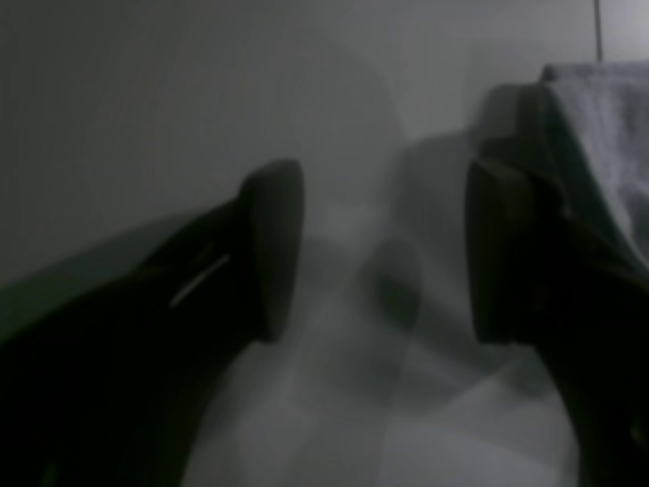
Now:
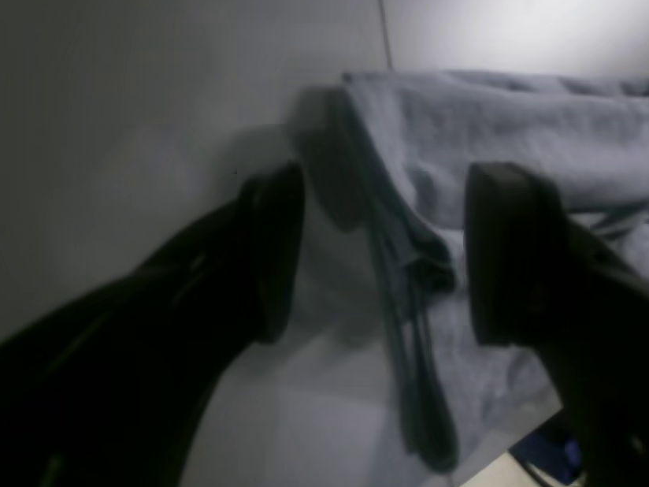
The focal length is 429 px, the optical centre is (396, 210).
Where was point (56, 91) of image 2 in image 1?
[242, 98]
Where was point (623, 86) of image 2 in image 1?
out of view
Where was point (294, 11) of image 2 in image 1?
out of view
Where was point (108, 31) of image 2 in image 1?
[292, 30]
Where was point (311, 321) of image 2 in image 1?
[482, 359]
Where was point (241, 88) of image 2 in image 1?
[424, 88]
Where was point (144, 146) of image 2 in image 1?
[321, 156]
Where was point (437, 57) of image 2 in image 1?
out of view
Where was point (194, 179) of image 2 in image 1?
[369, 192]
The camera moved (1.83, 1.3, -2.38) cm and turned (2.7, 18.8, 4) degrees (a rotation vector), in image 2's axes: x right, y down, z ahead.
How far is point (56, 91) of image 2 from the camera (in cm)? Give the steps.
In image 1: (242, 98)
Lens distortion: small
Corrected for the turn = (242, 98) rotated by (-2.7, -18.8, -4) degrees = (49, 118)
Parallax in y = 118 - 91 = 27 px
Pixels from centre = 118 - 210 = -92 px
Depth = (focal length * move down - pixels from centre * move ahead) / parallax = (429 * 1.3 - (-92) * (-2.38)) / 27 = (557.7 - 218.96) / 27 = 338.74 / 27 = 12.5 cm
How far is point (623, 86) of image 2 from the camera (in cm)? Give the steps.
In image 1: out of view, so can't triangulate
Depth by eye ~ 28.7 cm
